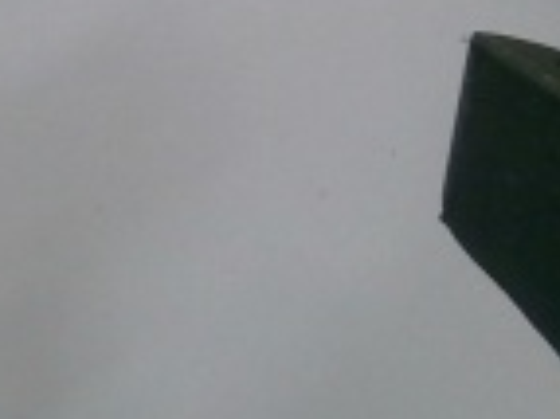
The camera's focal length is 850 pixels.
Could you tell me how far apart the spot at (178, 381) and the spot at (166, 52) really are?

0.072m

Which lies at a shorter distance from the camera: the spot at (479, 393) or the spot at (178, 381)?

the spot at (178, 381)

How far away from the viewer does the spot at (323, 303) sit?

0.186m

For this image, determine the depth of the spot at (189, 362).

0.169m

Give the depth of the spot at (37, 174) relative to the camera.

0.166m

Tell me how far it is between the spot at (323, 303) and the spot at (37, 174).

0.065m

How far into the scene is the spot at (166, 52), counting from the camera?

0.189m

